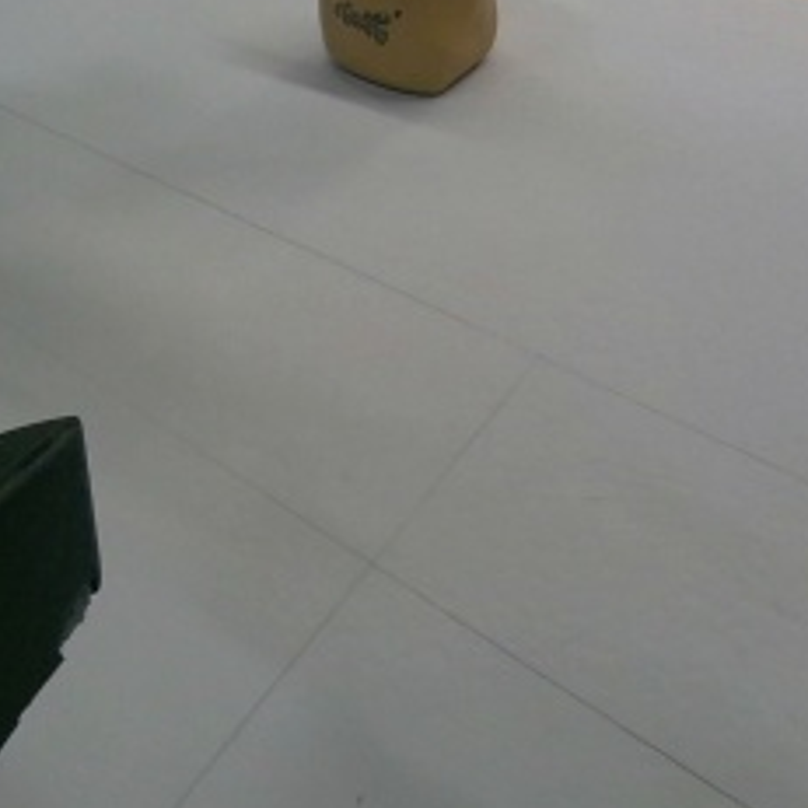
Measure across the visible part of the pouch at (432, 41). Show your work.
True size: about 7.7 cm
Opposite edges: (327, 41), (491, 41)
Size in the image = 491 - 327 = 164 px
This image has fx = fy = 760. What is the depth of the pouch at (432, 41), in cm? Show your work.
Distance = focal length * true size / size in the image = 760 * 7.7 / 164 = 35.7 cm
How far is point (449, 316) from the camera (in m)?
0.270
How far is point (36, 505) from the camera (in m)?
0.076
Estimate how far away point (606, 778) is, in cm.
17.7
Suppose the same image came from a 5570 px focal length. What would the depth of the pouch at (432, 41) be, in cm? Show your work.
Distance = focal length * true size / size in the image = 5570 * 7.7 / 164 = 261.5 cm
